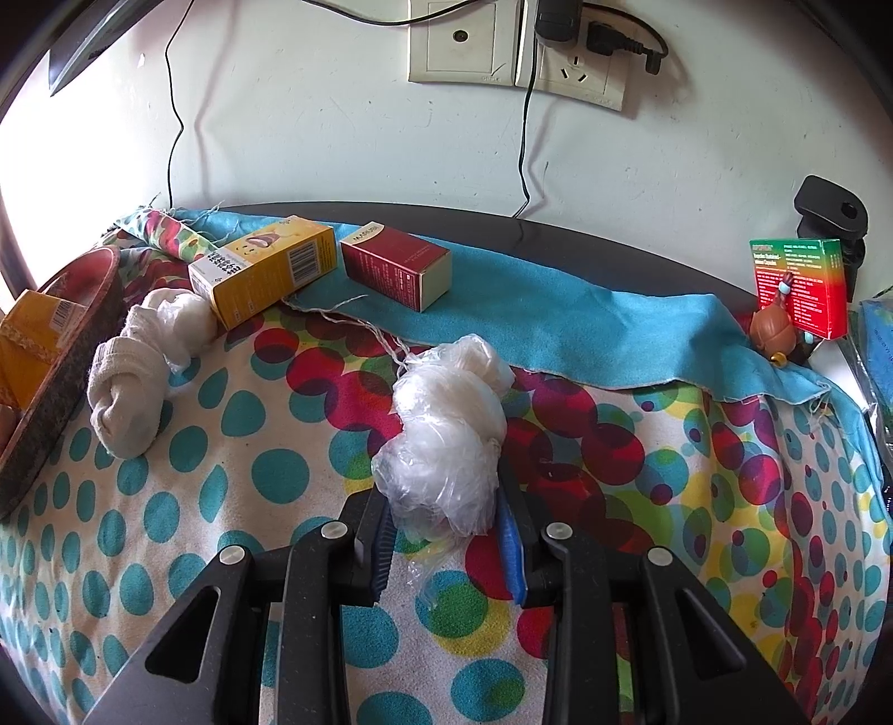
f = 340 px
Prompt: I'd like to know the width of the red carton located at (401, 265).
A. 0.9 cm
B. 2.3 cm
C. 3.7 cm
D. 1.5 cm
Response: C

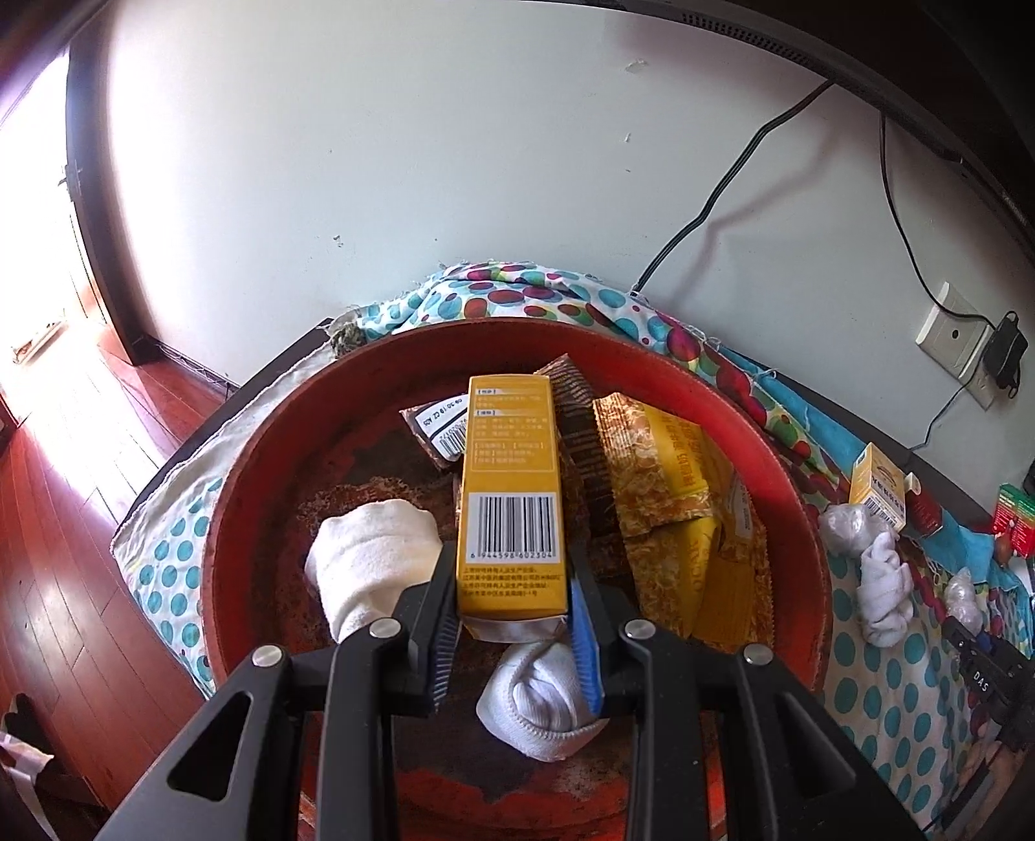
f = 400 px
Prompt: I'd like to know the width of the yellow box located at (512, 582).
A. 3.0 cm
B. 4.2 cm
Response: A

